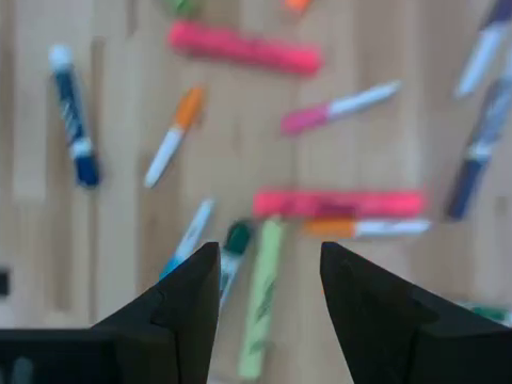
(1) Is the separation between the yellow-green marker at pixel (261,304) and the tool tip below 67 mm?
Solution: Nope.
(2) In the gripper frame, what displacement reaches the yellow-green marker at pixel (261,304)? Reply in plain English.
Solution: Go 8 mm to the right, 110 mm down and 115 mm forward.
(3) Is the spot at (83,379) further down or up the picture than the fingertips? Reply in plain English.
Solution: The spot at (83,379) is further down in the picture.
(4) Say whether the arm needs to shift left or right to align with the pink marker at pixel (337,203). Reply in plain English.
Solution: Confirmed: right.
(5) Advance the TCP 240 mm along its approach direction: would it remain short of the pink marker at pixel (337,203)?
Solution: Nope.
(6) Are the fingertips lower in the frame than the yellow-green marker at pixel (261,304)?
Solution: Nope.
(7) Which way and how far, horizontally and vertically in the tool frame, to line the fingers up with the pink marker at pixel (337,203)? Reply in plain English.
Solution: The sideways and vertical offset from the gripper's axis to the pink marker at pixel (337,203) is 62 mm to the right and 38 mm down.
